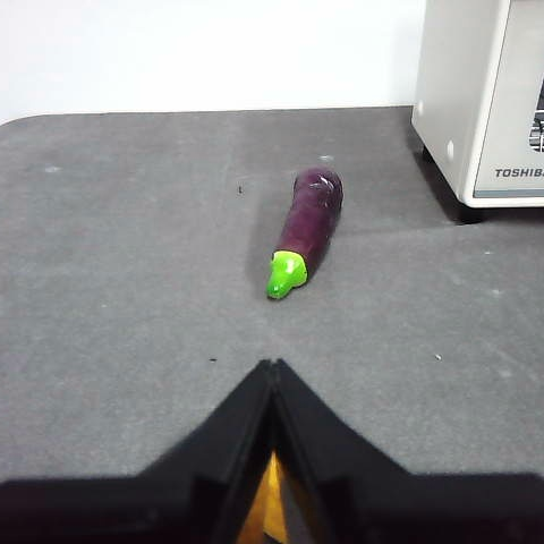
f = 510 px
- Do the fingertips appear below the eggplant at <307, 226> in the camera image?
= yes
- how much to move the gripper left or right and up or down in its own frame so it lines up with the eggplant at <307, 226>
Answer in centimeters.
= 2.6 to the right and 3.1 down
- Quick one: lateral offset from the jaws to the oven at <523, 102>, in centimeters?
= 17.6 to the right
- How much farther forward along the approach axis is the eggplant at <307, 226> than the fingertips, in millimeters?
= 268
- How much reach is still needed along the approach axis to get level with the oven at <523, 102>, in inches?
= 10.9
